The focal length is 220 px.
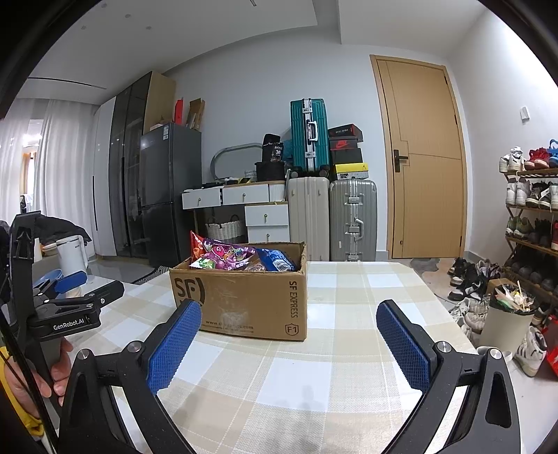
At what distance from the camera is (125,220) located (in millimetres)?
2456

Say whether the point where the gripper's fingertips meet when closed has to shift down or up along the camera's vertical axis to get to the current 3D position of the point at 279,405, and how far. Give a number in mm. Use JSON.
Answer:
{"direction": "down", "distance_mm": 139}

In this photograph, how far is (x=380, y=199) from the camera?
7.555ft

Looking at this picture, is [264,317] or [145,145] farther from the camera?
[145,145]

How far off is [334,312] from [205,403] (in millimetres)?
270

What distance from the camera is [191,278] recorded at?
0.974ft

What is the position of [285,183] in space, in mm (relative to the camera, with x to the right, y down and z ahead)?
(-32, -515, 1861)

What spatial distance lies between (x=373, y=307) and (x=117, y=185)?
3.522 m

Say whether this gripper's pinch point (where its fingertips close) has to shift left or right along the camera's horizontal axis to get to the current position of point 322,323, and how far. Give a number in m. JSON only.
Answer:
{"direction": "right", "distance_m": 0.056}

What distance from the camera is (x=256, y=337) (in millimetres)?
307

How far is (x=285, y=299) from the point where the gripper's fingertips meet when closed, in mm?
161

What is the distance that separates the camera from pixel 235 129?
2.402m

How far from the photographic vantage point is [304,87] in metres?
2.145

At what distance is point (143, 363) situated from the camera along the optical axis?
0.180 feet

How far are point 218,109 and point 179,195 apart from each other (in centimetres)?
129.2

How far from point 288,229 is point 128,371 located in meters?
1.831

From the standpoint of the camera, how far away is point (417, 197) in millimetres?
2219

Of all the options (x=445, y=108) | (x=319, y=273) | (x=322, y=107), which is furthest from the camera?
(x=445, y=108)

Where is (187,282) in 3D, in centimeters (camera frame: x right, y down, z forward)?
(-15.6, 6.2, 29.8)

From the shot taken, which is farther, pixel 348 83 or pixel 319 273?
pixel 348 83

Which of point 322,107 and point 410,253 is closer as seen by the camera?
point 322,107

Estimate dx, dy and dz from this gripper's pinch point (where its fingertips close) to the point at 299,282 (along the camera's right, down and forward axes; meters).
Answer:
(0.013, 0.017, 0.149)

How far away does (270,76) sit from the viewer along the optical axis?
2169mm

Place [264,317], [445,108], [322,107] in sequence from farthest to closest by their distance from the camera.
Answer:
[445,108] → [322,107] → [264,317]

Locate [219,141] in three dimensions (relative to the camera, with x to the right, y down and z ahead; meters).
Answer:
(-0.896, -1.299, 2.474)

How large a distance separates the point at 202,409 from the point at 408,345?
221mm

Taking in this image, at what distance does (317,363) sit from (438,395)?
9.31 inches
